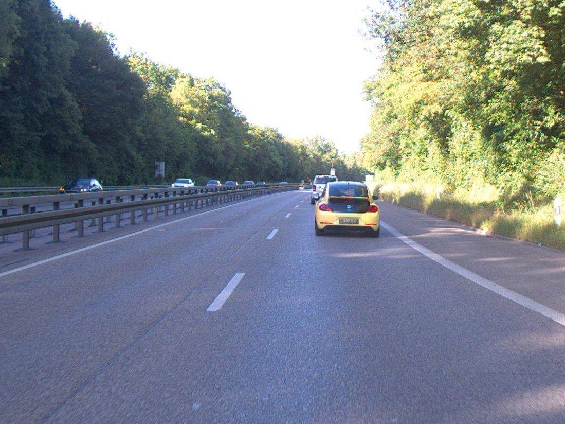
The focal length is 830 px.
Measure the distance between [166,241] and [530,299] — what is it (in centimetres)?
1054

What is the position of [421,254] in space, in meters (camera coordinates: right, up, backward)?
(2.92, -0.86, -17.36)

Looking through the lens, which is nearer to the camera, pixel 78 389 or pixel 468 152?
pixel 78 389

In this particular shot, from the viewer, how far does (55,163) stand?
237 feet

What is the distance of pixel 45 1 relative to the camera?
212 feet

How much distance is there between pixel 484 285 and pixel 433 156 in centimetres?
4534

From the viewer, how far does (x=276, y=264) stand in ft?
49.3

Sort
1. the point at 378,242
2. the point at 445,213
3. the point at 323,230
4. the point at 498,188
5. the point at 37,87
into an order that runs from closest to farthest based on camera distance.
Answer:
1. the point at 378,242
2. the point at 323,230
3. the point at 445,213
4. the point at 498,188
5. the point at 37,87

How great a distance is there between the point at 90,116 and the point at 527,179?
172 ft

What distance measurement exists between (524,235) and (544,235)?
166cm

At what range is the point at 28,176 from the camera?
67284 mm

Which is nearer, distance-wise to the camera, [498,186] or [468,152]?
[498,186]

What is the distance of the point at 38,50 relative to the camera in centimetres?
6126

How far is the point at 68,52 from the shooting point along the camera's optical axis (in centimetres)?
6734

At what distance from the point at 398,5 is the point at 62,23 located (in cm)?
5267

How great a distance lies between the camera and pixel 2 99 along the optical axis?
206 ft

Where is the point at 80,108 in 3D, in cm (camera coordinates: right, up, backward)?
(-1703, 841, -7155)

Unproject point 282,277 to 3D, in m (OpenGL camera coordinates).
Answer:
(0.01, -0.98, -13.19)

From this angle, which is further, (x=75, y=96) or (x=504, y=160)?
(x=75, y=96)

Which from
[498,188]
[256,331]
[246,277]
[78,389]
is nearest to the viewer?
[78,389]

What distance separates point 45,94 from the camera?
6453cm

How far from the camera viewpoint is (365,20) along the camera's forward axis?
32442 millimetres

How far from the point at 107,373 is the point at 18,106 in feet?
192
